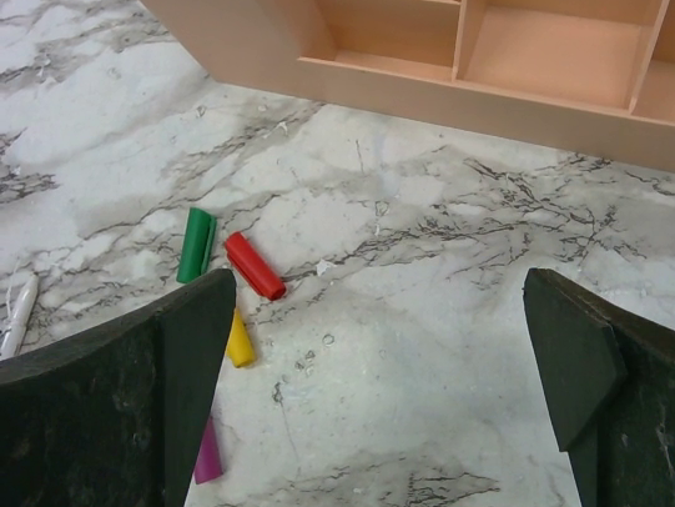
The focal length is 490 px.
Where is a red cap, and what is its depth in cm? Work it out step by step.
Location: (242, 256)
Edges: (228, 239), (279, 298)
Size in the image = √((279 − 228)² + (298 − 239)²) = 78 px
Physical size ≈ 4.2 cm
Distance = focal length × physical size / size in the image = 490 × 4.2 / 78 = 26.4 cm
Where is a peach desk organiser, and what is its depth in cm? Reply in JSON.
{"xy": [633, 40], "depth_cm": 23.5}
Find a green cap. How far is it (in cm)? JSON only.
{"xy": [201, 227], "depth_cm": 26.6}
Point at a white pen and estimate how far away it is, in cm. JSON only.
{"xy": [23, 306], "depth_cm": 27.8}
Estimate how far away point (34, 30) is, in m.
0.36
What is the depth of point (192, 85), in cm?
31.1
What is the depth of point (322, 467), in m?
0.23
